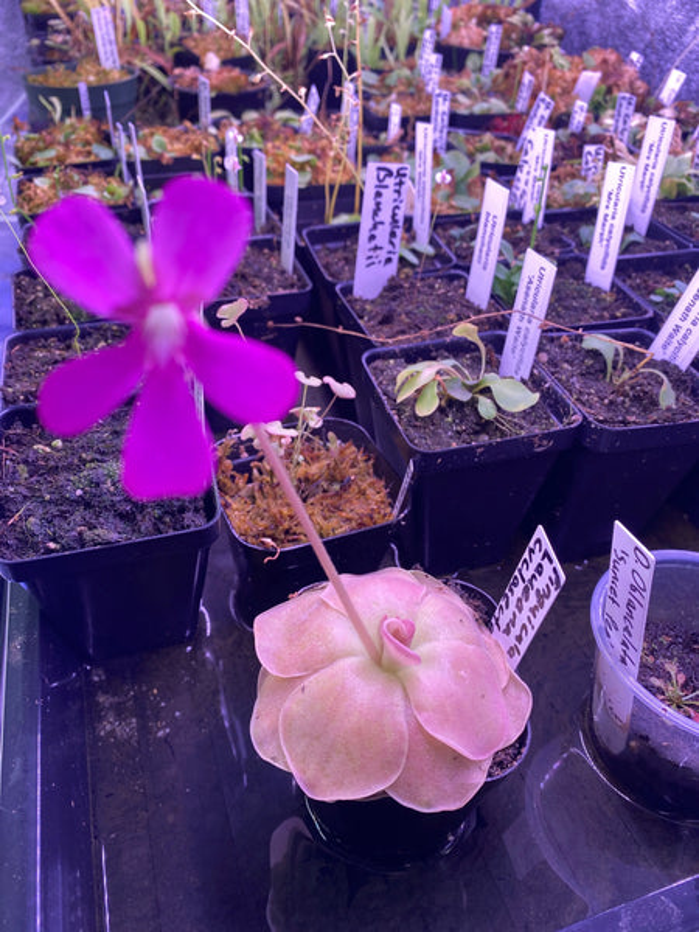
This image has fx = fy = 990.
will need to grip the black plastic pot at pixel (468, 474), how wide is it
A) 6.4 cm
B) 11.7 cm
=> A)
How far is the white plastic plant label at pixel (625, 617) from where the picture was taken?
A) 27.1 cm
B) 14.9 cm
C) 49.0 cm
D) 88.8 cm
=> A)
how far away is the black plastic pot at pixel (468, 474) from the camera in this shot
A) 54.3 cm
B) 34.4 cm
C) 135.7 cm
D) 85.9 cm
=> B)
